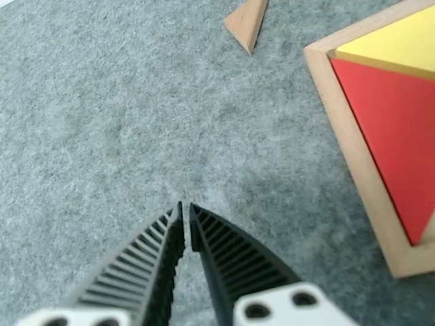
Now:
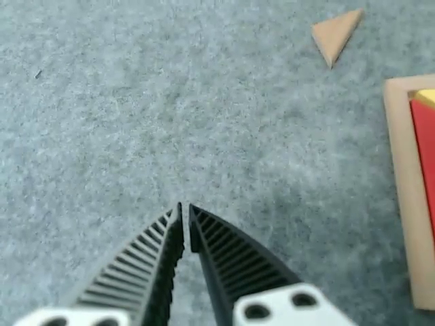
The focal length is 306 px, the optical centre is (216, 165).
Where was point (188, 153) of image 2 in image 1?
[139, 181]
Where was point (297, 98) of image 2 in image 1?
[227, 94]
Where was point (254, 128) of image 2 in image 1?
[194, 137]
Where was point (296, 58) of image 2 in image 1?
[218, 55]
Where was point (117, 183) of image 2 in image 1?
[81, 231]
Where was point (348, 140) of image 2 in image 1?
[284, 120]
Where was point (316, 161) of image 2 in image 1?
[259, 151]
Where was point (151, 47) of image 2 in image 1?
[88, 89]
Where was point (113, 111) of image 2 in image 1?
[66, 161]
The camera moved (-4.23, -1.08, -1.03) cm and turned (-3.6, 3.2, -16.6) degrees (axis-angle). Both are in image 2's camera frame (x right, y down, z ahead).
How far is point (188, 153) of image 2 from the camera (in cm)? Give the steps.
Match in image 1: (139, 181)
Lens distortion: small
With the camera's turn undone = (139, 181) rotated by (3.6, -3.2, 16.6) degrees = (122, 137)
Disparity in x = 122 - 188 = -66 px
Pixels from centre = 122 - 216 = -94 px
Depth = (focal length × move right - pixels from centre × move ahead) / disparity = (306 × (-4.23) - (-94) × (-1.03)) / (-66) = (-1294.38 - 96.82) / (-66) = -1391.2 / (-66) = 21.1 cm
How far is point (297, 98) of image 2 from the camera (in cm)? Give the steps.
Match in image 1: (227, 94)
Lens distortion: small
With the camera's turn undone = (227, 94) rotated by (3.6, -3.2, 16.6) degrees = (233, 78)
Disparity in x = 233 - 297 = -64 px
Pixels from centre = 233 - 216 = 17 px
Depth = (focal length × move right - pixels from centre × move ahead) / disparity = (306 × (-4.23) - 17 × (-1.03)) / (-64) = (-1294.38 - (-17.51)) / (-64) = -1276.87 / (-64) = 20.0 cm
